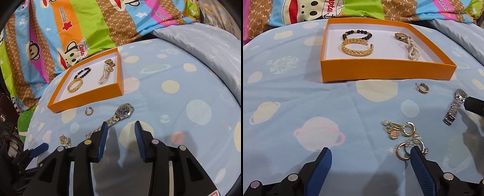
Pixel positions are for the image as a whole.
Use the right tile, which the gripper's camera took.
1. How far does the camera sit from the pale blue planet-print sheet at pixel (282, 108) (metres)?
0.150 metres
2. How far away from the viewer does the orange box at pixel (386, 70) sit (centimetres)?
18.5 centimetres
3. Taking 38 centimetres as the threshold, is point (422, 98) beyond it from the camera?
no
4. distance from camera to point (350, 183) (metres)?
0.104 metres
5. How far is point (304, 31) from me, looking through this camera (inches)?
12.3 inches
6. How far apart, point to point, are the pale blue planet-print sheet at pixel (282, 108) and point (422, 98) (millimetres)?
178 millimetres
